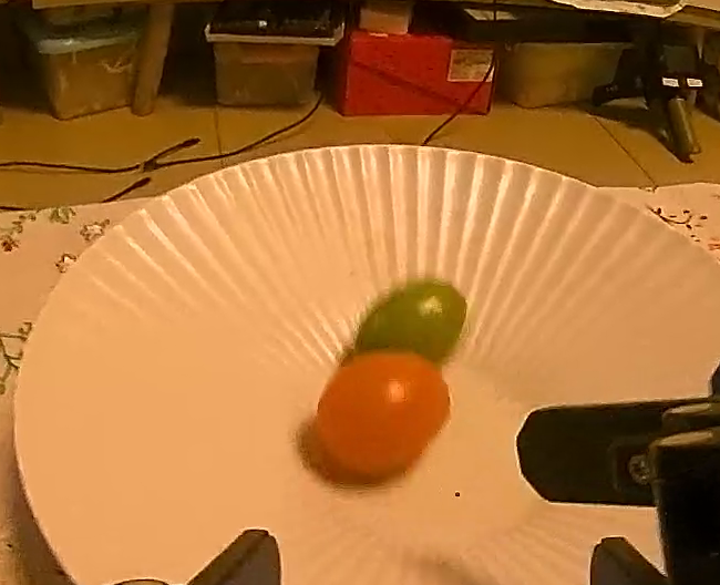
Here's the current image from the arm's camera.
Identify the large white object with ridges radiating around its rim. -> It is a white ribbed plate.
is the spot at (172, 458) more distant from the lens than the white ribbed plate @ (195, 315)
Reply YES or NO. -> NO
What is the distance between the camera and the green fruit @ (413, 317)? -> about 234mm
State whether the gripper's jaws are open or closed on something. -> Open, holding nothing
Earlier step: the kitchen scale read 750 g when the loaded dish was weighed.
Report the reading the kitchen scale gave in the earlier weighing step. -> 750 g
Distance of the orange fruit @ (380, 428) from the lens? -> about 206mm
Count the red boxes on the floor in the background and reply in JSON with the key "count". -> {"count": 1}
